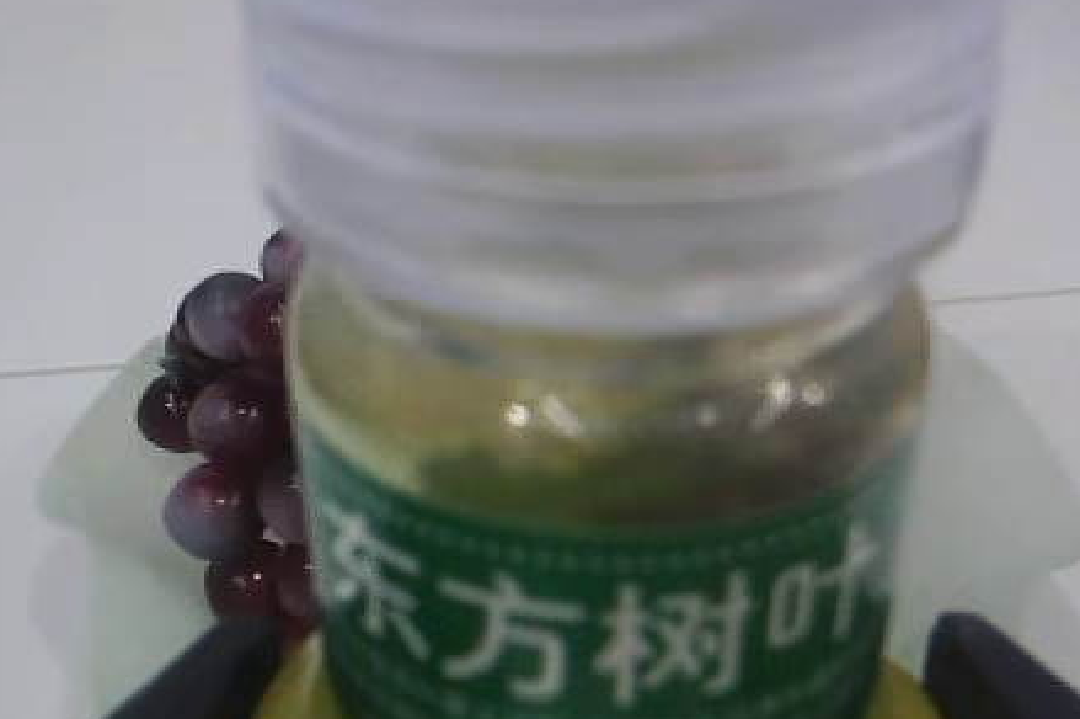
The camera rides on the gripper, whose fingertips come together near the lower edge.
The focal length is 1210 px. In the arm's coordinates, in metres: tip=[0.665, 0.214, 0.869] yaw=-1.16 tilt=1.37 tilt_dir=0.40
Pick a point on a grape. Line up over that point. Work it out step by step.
Grape: pixel (210, 510)
Going straight down, the gripper lands: below the picture
Offset right in the picture ~ -0.071 m
Offset up in the picture ~ 0.097 m
Picture right, in the arm's axes = (cos(yaw), sin(yaw)) = (cos(-1.16), sin(-1.16)) = (0.399, -0.917)
Picture up, in the arm's axes = (-sin(yaw), cos(yaw)) = (0.917, 0.399)
Move = offset right * picture right + offset up * picture up = -0.071 * (0.399, -0.917) + 0.097 * (0.917, 0.399) = (0.061, 0.104) m
Target = tip + move = (0.665, 0.214) + (0.061, 0.104) = (0.726, 0.318) m
Distance to move = sqrt(0.061**2 + 0.104**2) = 0.121 m
Lined up to begin with (within 0.02 m)? 0.121 >= 0.02, so no
